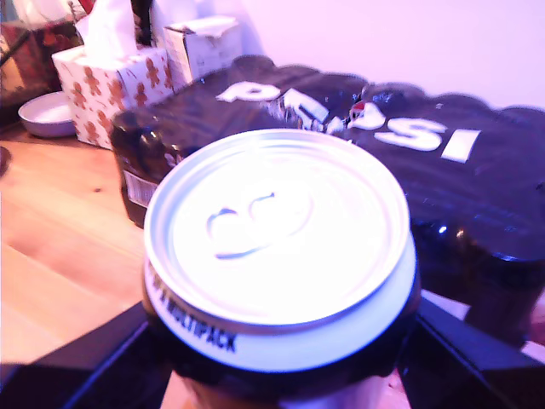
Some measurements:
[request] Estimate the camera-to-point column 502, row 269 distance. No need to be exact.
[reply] Around 23 centimetres
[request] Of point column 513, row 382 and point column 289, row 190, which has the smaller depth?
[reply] Point column 513, row 382
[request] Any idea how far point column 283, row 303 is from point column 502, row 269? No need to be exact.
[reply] Around 21 centimetres
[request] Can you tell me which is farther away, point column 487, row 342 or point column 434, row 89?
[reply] Point column 434, row 89
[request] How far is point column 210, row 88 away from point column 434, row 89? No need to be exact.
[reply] Around 26 centimetres
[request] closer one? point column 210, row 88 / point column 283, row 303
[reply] Point column 283, row 303
